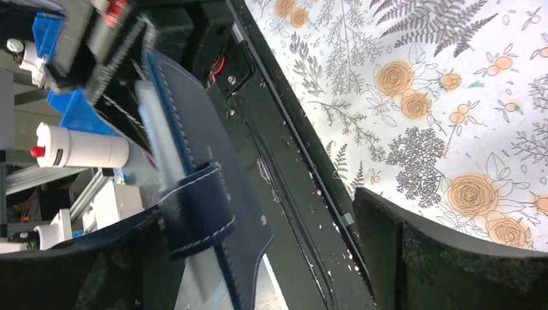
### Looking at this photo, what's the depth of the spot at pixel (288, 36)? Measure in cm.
Approximately 41.6 centimeters.

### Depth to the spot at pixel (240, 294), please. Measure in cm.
It's about 11.8 centimeters away.

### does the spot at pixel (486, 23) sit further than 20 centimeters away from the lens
yep

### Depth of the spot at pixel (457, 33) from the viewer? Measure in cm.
It's about 28.4 centimeters away.

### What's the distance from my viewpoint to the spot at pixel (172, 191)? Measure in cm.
Somewhere near 9.8 centimeters.

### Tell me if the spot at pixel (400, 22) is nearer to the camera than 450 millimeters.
yep

